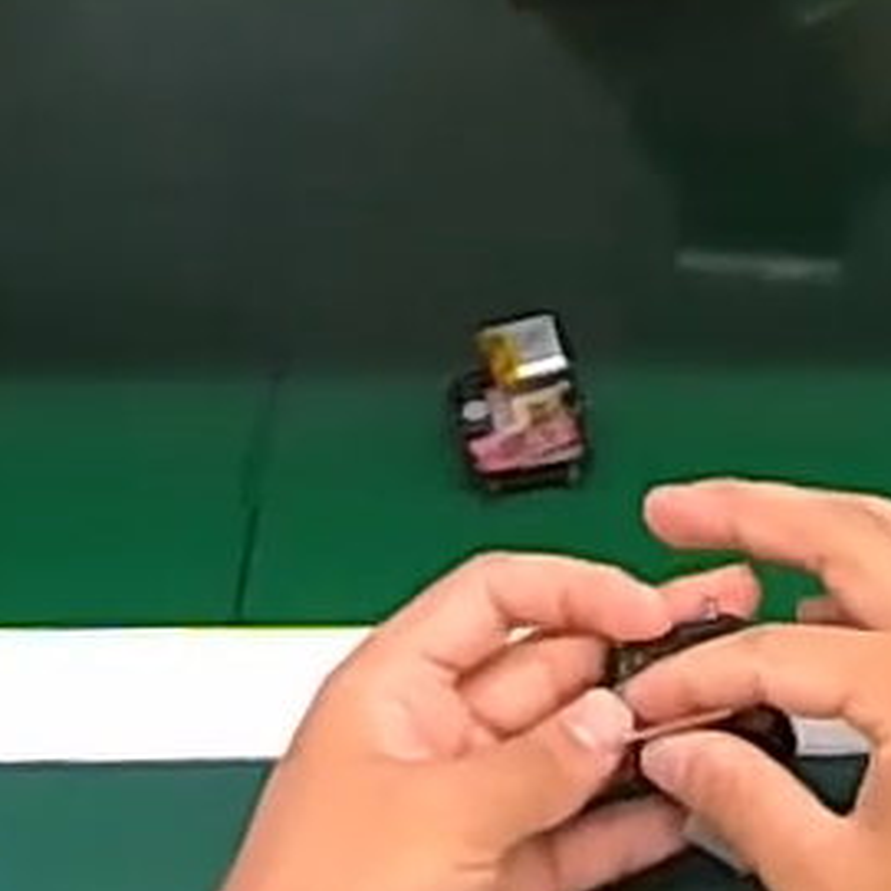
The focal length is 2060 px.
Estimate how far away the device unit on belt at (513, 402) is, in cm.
60.0
